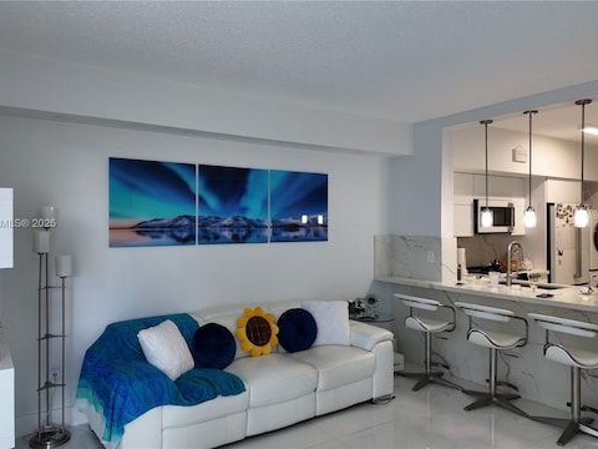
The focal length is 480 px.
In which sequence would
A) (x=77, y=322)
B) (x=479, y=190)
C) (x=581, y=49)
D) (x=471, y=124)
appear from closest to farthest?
(x=581, y=49), (x=77, y=322), (x=471, y=124), (x=479, y=190)

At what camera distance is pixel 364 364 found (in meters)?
4.12

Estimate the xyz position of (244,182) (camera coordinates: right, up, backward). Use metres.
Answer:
(-0.51, 0.39, -4.52)

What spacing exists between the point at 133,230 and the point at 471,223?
387cm

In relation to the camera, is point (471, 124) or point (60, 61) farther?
point (471, 124)

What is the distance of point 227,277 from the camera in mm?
4440

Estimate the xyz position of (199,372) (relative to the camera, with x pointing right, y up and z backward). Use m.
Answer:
(-0.72, -1.07, -3.51)

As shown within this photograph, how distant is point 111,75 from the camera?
353 centimetres

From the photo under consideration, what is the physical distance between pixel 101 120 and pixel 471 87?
2.90 metres

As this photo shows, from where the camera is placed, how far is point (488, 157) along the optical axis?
18.2 ft

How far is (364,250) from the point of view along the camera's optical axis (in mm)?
5479

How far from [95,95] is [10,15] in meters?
0.92

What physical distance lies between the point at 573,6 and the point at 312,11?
1317mm

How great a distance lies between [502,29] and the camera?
2720 millimetres

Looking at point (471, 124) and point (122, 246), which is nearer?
point (122, 246)

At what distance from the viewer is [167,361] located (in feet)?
11.0

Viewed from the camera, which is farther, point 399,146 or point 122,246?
point 399,146

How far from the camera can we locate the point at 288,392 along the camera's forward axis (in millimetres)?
3624

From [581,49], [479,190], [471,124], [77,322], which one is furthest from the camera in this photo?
[479,190]

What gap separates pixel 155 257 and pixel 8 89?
1.61 m

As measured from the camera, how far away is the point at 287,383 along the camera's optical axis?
3.62 metres

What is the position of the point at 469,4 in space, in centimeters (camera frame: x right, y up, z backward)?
(84, 109, -241)

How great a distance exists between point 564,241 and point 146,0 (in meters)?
6.03
